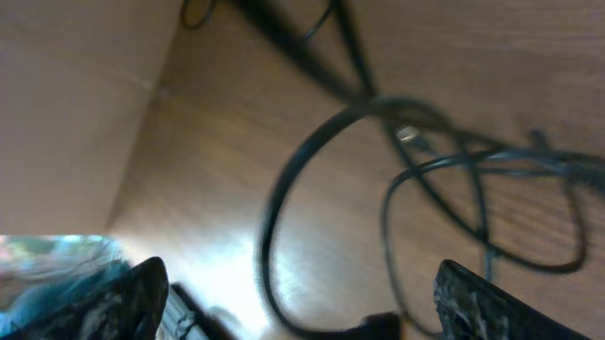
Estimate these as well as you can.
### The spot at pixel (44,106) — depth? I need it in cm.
Roughly 62.5 cm.

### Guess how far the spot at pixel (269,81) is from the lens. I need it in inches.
Roughly 19.9 in.

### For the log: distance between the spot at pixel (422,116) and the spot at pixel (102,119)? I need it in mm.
Roughly 703 mm.

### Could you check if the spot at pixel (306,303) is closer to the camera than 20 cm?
No.

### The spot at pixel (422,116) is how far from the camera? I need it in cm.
Roughly 34.7 cm.

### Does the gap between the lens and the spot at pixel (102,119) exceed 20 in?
Yes.

